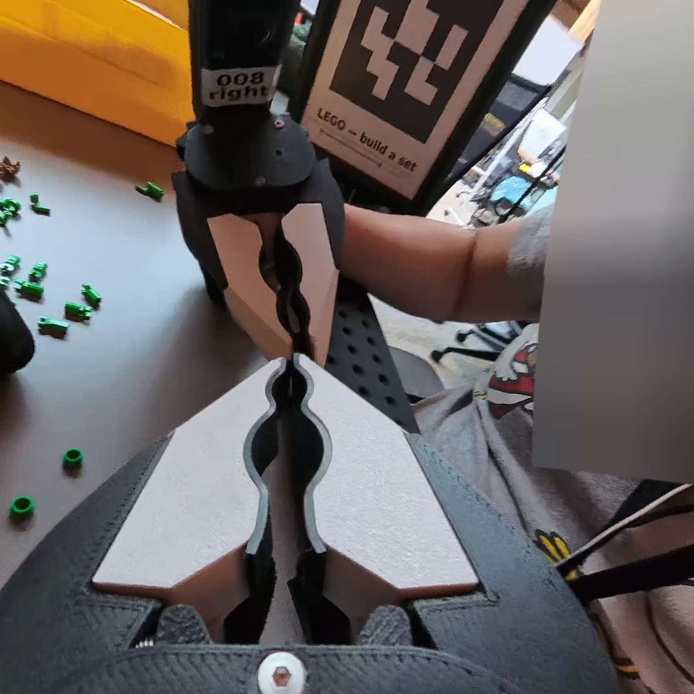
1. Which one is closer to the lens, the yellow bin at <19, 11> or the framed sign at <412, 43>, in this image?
yellow bin
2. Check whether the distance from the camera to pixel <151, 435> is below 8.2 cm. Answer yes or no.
No
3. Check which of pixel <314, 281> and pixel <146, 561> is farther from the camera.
pixel <314, 281>
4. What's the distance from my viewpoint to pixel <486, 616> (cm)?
5.9
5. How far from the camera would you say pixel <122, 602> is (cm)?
5.4
